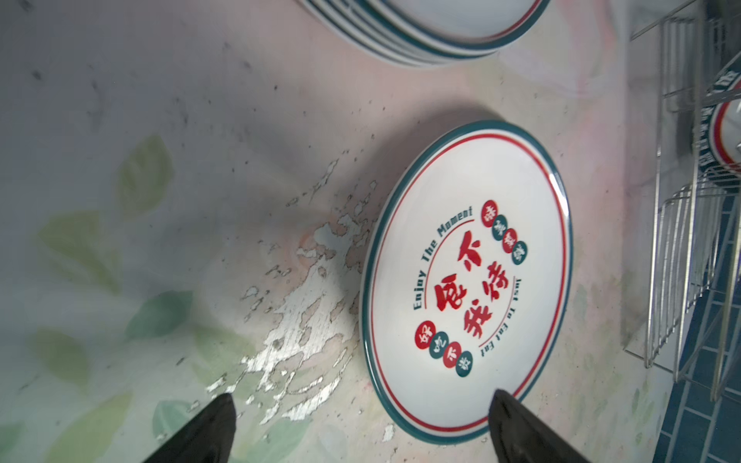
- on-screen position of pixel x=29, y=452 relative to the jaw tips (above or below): Below
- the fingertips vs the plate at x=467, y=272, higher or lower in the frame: Lower
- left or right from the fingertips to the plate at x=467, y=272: Right
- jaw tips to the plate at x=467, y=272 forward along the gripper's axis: 0.10 m
